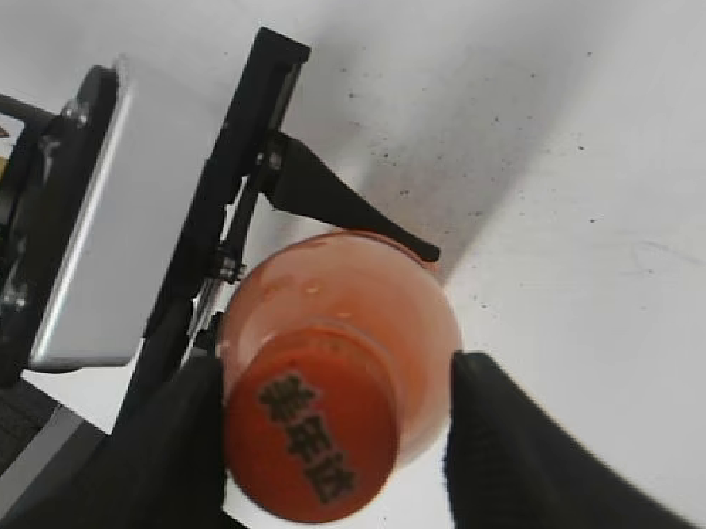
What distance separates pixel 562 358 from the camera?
13.31 inches

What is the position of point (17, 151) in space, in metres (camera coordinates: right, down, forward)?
(-0.098, -0.033, 0.205)

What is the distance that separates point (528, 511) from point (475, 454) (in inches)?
0.74

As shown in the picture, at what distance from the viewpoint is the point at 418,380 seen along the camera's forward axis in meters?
0.132

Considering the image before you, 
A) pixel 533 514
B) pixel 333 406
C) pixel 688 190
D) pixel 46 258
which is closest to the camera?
pixel 533 514

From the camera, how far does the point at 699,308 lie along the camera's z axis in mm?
330

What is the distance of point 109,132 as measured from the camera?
14.6cm

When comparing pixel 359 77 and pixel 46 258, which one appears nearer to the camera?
pixel 46 258

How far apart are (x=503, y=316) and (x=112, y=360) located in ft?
0.727

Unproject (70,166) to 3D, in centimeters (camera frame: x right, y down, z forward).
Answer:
(-6.1, -2.1, 15.0)

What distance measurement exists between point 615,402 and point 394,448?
26.3 cm

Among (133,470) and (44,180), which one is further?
(44,180)

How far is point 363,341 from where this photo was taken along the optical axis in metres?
0.113

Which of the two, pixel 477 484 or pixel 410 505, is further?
pixel 410 505

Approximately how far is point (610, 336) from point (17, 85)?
0.320 m

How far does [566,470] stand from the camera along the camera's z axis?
8.3 centimetres

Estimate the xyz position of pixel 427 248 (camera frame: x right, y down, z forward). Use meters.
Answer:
(0.028, -0.006, 0.258)

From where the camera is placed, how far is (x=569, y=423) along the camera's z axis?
34.1cm

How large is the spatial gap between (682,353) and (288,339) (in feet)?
0.914

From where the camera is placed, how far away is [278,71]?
0.231 metres

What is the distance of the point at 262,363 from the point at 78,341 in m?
0.064

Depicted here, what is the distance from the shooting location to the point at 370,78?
33.6 centimetres

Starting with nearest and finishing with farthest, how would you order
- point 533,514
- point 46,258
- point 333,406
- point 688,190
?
point 533,514 < point 333,406 < point 46,258 < point 688,190
